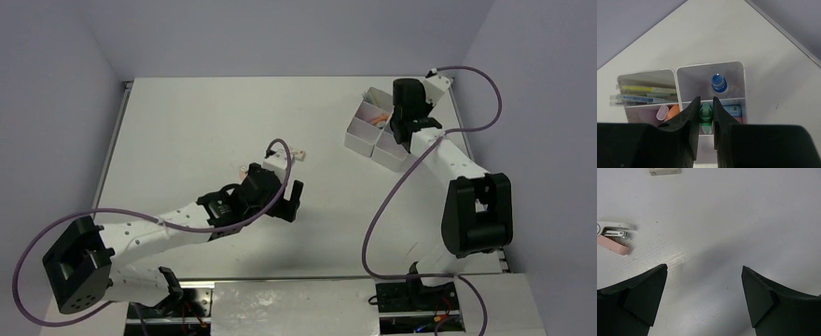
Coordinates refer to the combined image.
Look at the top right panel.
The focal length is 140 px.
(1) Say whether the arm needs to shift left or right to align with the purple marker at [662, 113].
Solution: left
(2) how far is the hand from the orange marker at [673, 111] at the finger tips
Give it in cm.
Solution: 9
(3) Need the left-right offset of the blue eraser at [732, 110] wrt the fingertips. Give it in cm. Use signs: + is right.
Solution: +5
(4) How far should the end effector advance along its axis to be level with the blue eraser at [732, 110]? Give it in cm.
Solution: 5
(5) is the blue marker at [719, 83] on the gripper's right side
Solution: yes
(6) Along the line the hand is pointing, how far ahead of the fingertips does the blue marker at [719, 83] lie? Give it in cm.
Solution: 4
